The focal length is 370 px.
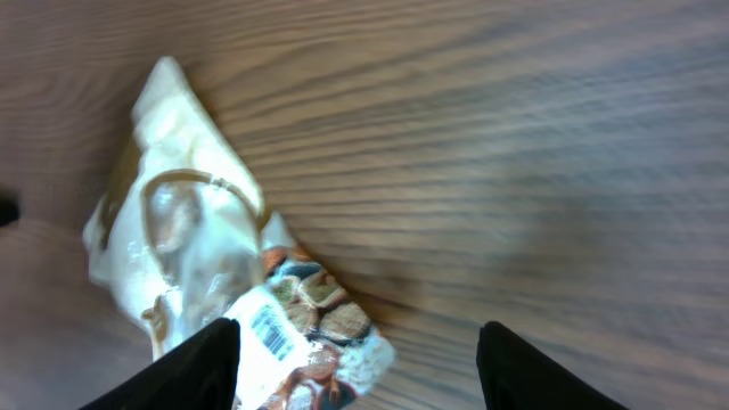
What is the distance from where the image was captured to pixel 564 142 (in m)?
0.14

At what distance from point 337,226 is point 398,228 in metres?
0.03

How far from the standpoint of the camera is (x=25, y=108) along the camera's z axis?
32.4cm

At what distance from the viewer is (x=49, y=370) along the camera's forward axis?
29.9cm

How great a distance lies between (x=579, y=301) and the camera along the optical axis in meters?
0.14

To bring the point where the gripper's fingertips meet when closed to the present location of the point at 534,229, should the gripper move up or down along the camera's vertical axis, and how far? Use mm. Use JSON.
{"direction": "up", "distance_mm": 24}

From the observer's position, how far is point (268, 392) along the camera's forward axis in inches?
6.18

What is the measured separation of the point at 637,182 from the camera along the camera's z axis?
133 mm

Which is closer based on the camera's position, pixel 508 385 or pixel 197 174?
pixel 508 385

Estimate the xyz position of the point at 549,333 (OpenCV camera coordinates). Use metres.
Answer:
(0.074, 0.051, 0.144)

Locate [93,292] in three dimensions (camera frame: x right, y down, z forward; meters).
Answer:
(-0.201, 0.067, 0.275)

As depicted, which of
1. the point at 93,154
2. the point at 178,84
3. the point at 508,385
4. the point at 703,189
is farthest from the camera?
the point at 93,154

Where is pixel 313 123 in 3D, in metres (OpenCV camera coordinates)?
(-0.025, -0.042, 0.193)

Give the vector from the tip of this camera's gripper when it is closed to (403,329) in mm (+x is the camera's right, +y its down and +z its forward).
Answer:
(20, 23, 75)

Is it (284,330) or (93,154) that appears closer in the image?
(284,330)

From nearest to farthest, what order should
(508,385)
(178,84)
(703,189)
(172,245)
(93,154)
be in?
(508,385) < (703,189) < (172,245) < (178,84) < (93,154)

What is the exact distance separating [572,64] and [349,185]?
10.7cm

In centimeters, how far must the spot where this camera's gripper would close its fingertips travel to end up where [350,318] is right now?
6.3

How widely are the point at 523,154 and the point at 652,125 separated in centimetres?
4.3

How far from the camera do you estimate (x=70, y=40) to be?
0.30 m

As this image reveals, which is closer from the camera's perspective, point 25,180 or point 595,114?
point 595,114

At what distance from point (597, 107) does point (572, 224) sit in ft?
0.15

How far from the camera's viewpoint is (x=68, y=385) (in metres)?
0.29

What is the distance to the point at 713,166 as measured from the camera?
0.12m

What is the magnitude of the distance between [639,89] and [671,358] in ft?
0.32

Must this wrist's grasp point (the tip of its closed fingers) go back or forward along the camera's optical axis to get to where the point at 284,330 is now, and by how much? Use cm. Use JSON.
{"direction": "forward", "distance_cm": 6.1}

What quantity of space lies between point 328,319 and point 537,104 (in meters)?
0.12
